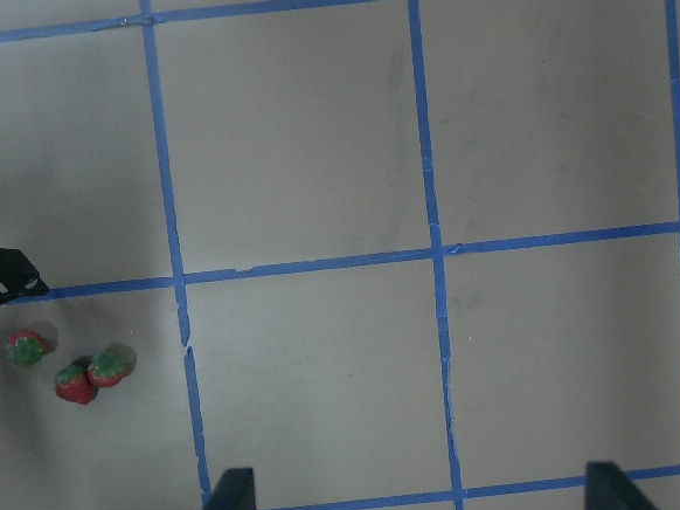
Query: How far ahead of your fingertips is the small red strawberry at [74, 386], counting only the way the gripper faces?
Result: 12.6 inches
Query: How far sideways must you move the gripper to be aligned with the small red strawberry at [74, 386]?
Result: 11.4 inches left
